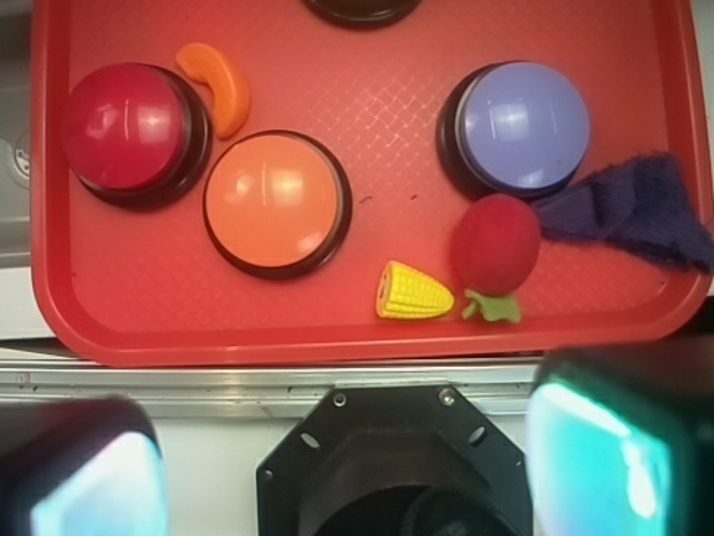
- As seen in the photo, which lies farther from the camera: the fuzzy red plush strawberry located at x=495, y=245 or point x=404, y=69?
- Point x=404, y=69
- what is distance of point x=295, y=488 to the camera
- 27.3 centimeters
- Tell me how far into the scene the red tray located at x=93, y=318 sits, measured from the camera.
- 28.8 centimeters
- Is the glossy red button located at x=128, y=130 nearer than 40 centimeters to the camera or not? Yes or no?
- Yes
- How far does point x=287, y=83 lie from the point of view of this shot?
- 29.1 centimeters
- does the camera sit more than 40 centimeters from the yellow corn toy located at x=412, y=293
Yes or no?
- No
